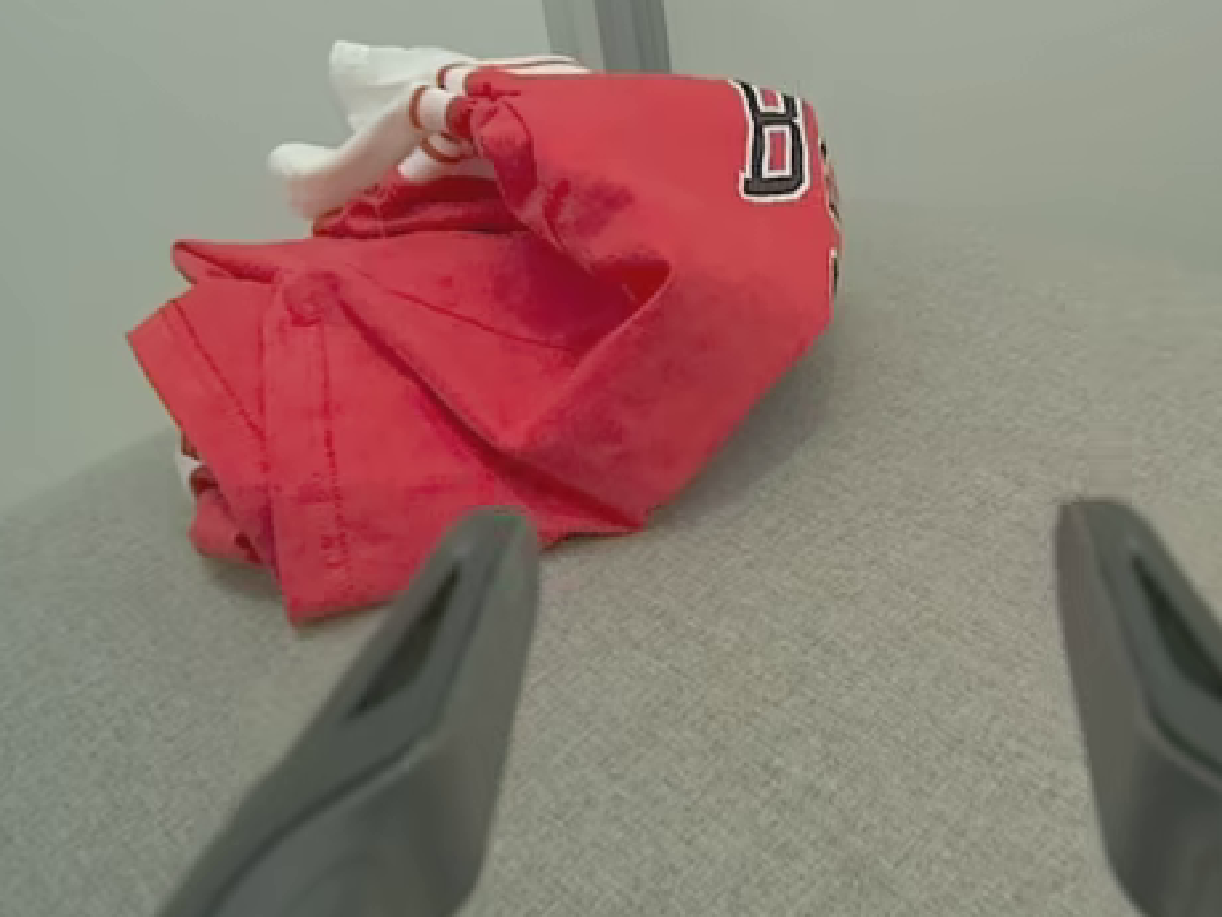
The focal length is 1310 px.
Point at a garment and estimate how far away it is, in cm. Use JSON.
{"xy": [506, 344], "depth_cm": 38.6}
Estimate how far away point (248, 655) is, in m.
0.354
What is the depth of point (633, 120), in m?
0.378
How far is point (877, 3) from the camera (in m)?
0.909
